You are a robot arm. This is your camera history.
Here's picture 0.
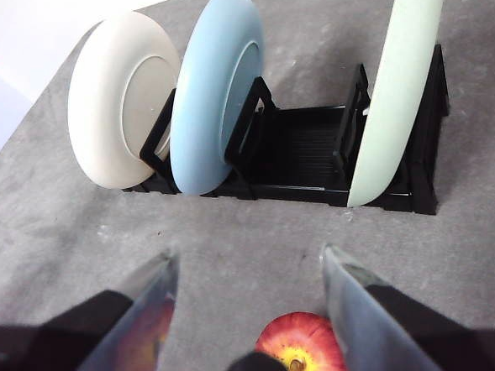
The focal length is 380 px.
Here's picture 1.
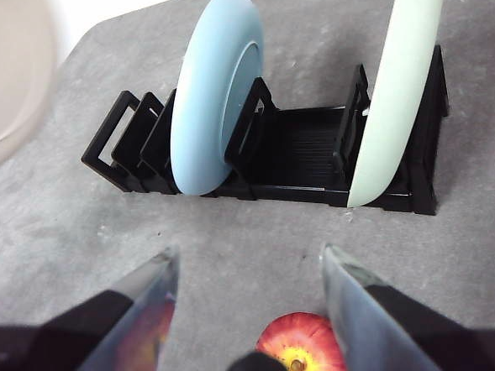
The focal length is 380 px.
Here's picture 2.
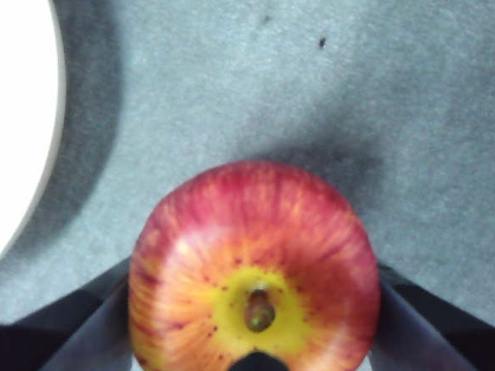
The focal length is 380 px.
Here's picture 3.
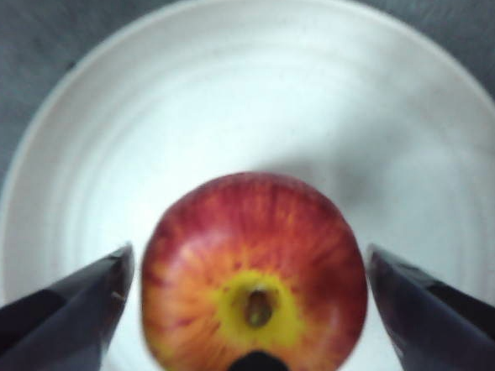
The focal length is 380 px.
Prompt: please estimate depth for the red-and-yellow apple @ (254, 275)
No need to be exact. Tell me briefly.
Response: Approximately 0.10 m.

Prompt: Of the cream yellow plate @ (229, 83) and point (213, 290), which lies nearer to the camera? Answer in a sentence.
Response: It looks like point (213, 290) is nearer.

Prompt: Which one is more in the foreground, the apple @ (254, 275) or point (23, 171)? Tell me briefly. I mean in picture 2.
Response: Going with the apple @ (254, 275).

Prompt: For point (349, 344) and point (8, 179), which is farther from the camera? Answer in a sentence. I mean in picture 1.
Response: Point (8, 179) is further.

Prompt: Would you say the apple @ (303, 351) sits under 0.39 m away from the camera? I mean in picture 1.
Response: yes

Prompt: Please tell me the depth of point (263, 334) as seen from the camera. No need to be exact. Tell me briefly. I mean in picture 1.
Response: Around 0.27 m.

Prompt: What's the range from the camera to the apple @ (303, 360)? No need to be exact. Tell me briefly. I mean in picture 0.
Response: 0.25 m, roughly.

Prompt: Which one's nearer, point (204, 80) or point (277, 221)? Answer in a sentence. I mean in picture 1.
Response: Pretty sure it's point (204, 80).

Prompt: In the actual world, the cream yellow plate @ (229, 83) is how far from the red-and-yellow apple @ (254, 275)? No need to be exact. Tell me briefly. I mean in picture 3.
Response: About 0.08 m, straight-line.

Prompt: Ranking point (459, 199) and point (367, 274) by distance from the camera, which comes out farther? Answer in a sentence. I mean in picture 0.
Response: The more distant is point (459, 199).

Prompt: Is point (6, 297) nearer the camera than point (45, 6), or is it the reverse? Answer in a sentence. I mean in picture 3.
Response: I'd say point (6, 297).

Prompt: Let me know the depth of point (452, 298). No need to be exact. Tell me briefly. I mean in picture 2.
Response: About 0.09 m from the camera.

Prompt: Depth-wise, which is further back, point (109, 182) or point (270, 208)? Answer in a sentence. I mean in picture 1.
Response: Point (109, 182) is further away.

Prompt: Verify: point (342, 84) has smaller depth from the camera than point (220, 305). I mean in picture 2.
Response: no

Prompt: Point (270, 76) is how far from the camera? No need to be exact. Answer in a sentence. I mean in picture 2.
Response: The camera is 0.15 m from point (270, 76).

